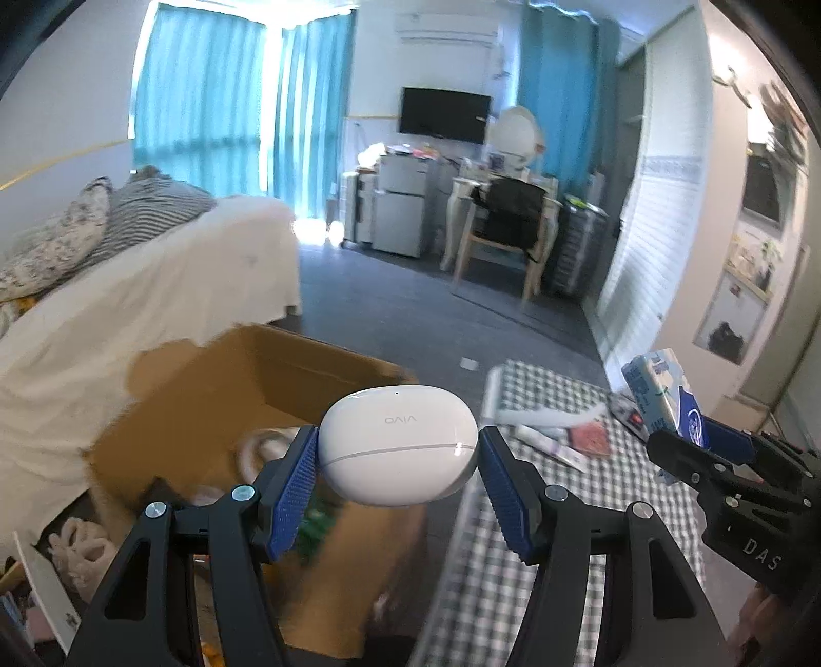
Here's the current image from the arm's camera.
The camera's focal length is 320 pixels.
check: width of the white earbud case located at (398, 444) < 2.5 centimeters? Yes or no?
No

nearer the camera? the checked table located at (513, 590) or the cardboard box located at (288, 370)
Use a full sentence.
Between the checked table located at (513, 590) and the cardboard box located at (288, 370), the one closer to the camera is the checked table.

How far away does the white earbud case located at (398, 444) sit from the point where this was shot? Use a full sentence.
Relative to the camera, the white earbud case located at (398, 444) sits at a depth of 0.100 meters.

